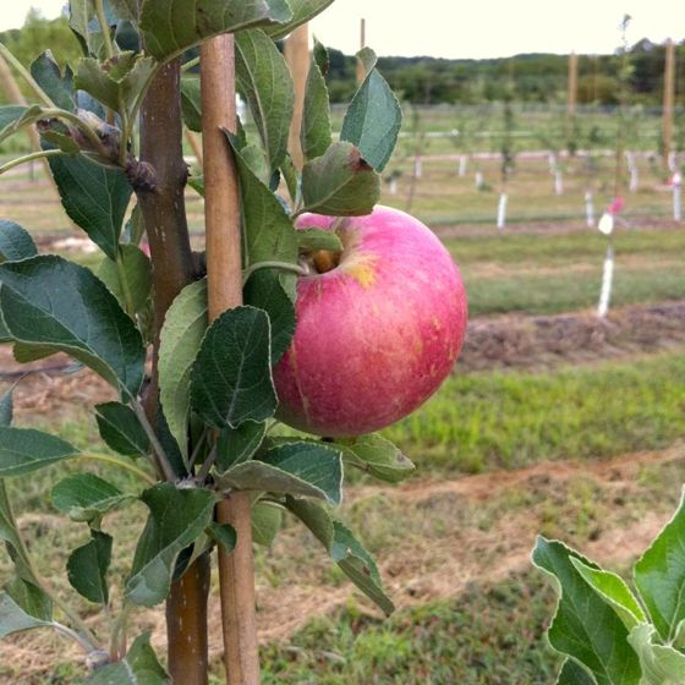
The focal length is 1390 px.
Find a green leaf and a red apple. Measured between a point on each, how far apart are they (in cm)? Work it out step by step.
Green leaf: pixel (181, 356), depth: about 51.6 cm
Red apple: pixel (372, 328), depth: about 52.9 cm
Gap across the image: about 7.2 cm
Depth gap = 52.9 - 51.6 = 1.3 cm
Straight-line distance = sqrt(gap across the image^2 + depth gap^2) = sqrt(7.2^2 + 1.3^2) = 7.3 cm
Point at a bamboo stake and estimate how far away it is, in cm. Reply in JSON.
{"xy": [225, 300], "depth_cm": 50.6}
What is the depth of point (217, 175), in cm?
50.2
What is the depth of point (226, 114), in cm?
50.3
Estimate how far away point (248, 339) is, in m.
0.49
